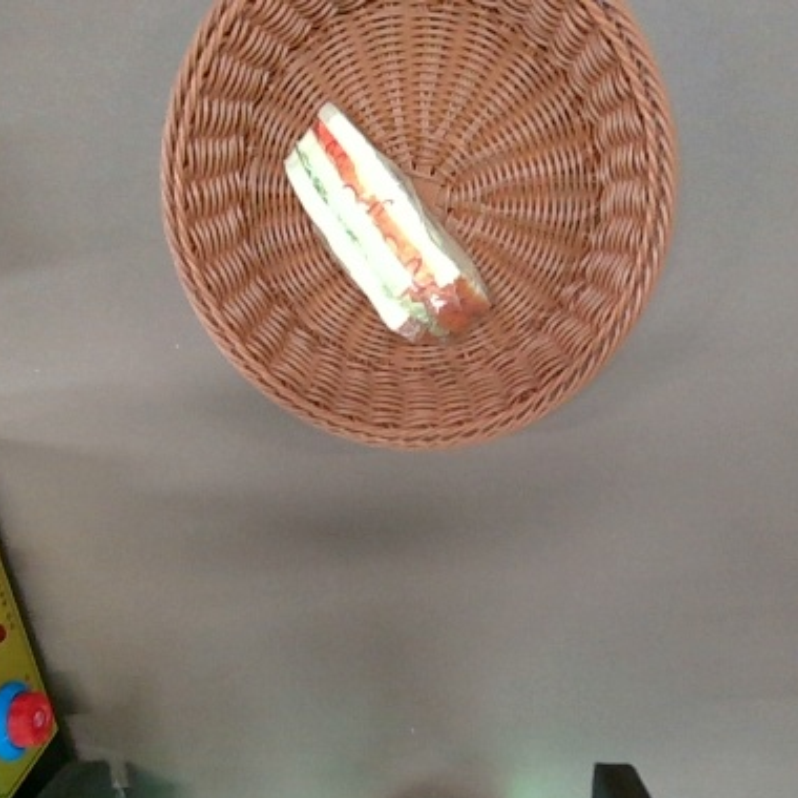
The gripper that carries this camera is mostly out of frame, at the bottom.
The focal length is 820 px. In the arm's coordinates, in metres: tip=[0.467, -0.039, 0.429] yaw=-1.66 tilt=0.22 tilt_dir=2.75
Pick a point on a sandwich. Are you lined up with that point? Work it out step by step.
Sandwich: at (383, 221)
Spot straight below the gripper: (436, 368)
Offset right in the image ~ -0.025 m
Offset up in the image ~ 0.096 m
Image right, in the arm's axes = (cos(yaw), sin(yaw)) = (cos(-1.66), sin(-1.66)) = (-0.089, -0.996)
Image up, in the arm's axes = (-sin(yaw), cos(yaw)) = (0.996, -0.089)
Move = offset right * image right + offset up * image up = -0.025 * (-0.089, -0.996) + 0.096 * (0.996, -0.089) = (0.098, 0.016) m
Goal = tip + move = (0.467, -0.039) + (0.098, 0.016) = (0.565, -0.023) m
Distance to move = sqrt(0.098**2 + 0.016**2) = 0.099 m
Lined up (within 0.02 m)? 0.099 >= 0.02, so no
